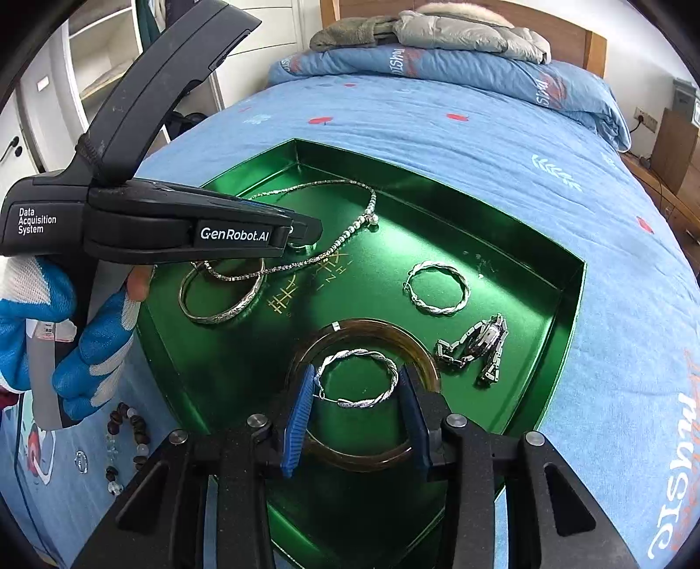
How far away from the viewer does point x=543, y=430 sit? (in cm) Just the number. 10.6
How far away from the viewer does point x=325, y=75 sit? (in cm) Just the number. 85.3
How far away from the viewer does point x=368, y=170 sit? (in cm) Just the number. 22.0
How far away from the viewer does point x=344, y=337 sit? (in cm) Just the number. 13.8
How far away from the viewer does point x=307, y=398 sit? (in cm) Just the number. 10.1
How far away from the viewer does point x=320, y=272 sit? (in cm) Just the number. 17.6
